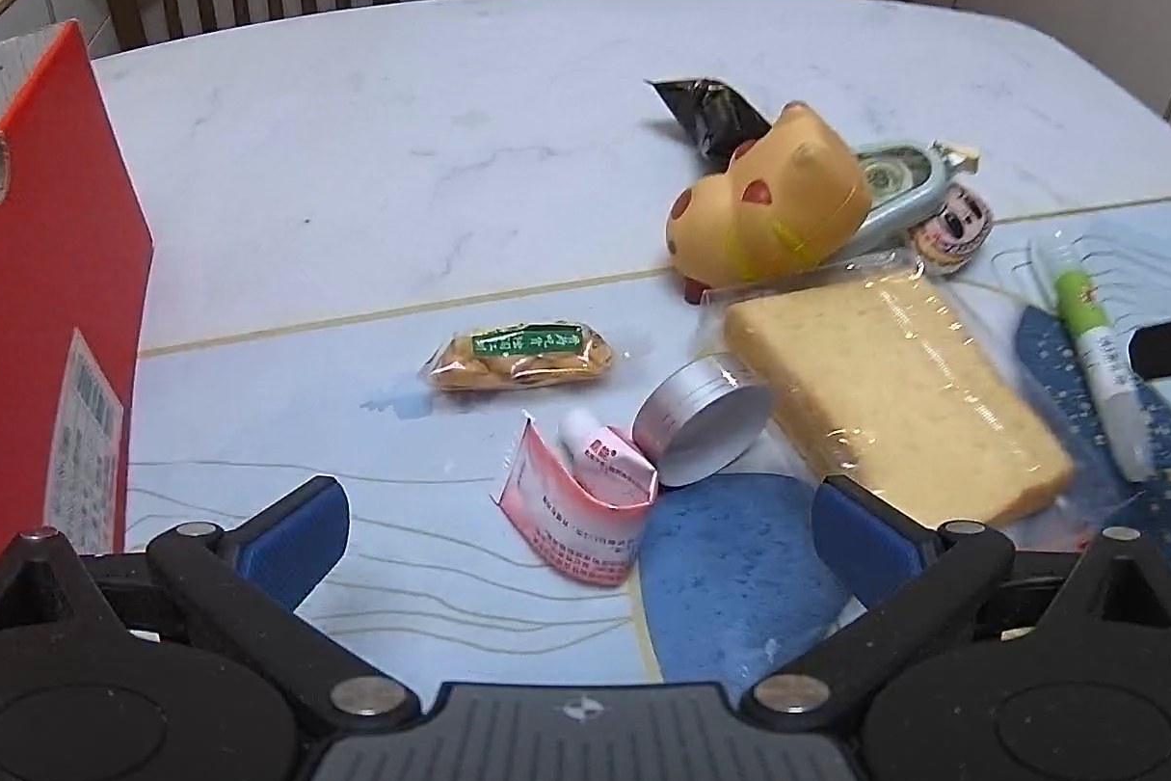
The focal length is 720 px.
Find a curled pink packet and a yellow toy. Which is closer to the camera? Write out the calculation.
Curled pink packet: at (591, 540), depth ≈ 17.5 cm
Yellow toy: at (789, 200), depth ≈ 22.0 cm
Comparison: 17.5 < 22.0
Answer: curled pink packet
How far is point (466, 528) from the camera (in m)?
0.19
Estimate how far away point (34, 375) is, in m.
0.14
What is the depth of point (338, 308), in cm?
25.3
